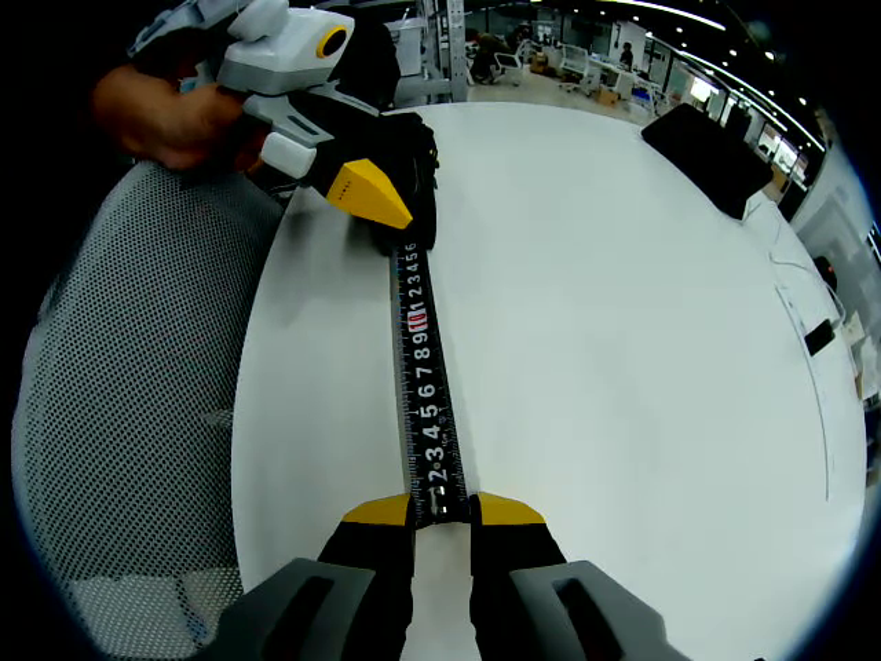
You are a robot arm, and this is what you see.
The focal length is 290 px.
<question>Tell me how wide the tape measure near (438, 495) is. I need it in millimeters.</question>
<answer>22 mm</answer>
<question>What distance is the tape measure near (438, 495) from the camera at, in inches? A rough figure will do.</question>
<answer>4 in</answer>
